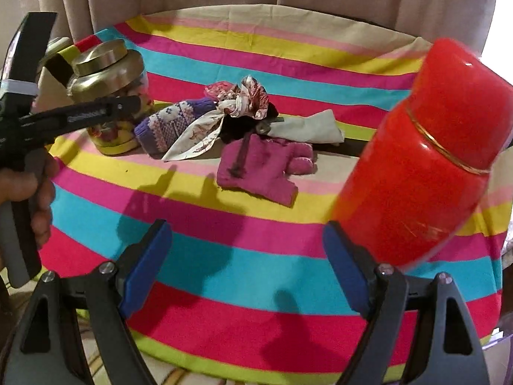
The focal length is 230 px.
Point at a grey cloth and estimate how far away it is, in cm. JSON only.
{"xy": [311, 128], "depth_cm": 31.4}
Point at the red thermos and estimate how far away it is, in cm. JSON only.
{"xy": [430, 165], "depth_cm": 11.3}
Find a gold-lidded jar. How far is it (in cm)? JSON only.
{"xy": [110, 91], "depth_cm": 27.1}
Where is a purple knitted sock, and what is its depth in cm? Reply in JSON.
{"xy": [170, 125], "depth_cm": 31.9}
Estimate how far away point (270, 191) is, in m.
0.274
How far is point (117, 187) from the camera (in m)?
0.298
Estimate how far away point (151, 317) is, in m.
0.180
